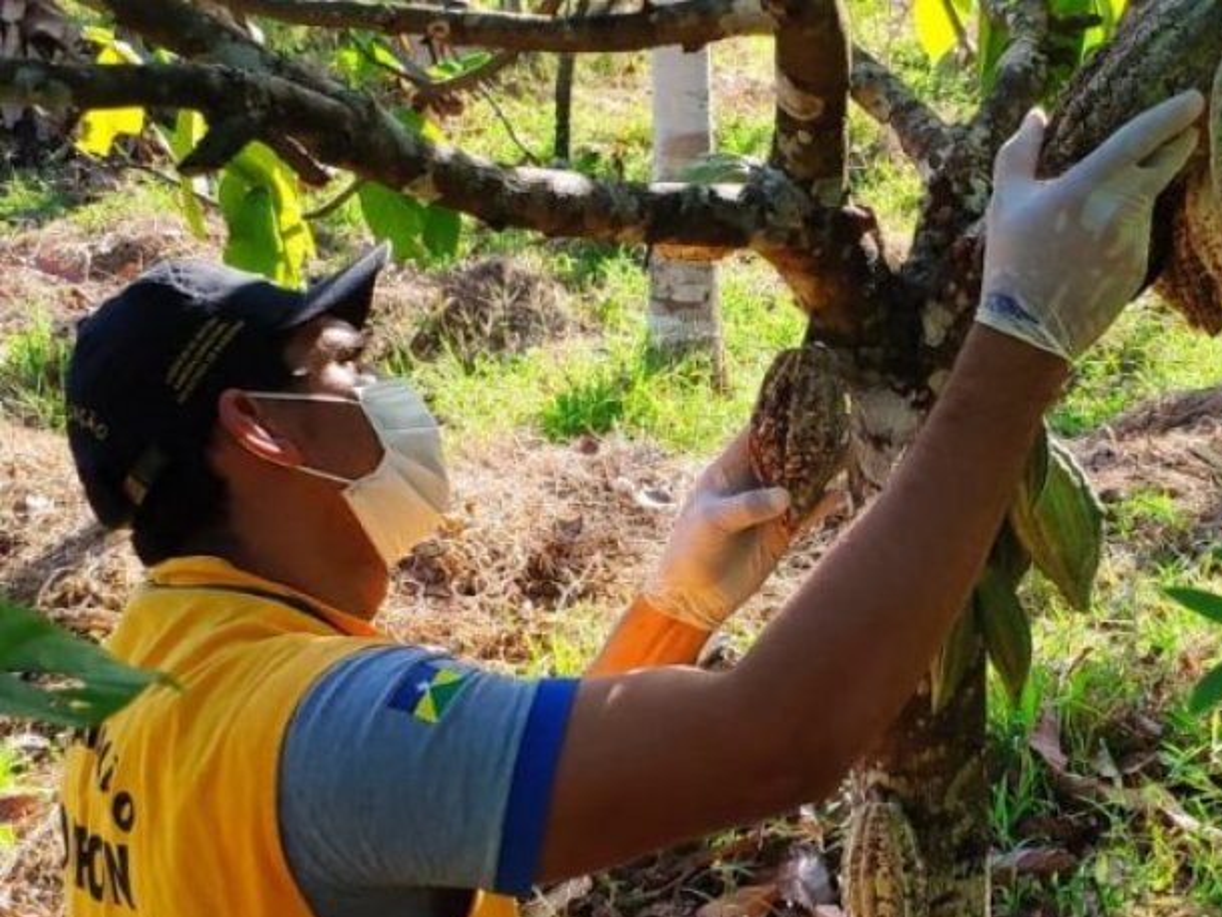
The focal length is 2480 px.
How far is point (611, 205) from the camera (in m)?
1.753
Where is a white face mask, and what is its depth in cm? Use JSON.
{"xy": [400, 470], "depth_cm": 204.9}
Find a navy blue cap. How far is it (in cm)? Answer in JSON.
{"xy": [183, 364], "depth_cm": 192.3}
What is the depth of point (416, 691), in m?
1.618
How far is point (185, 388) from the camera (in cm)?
191.4
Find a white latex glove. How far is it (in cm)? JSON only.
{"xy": [1078, 227], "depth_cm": 164.3}
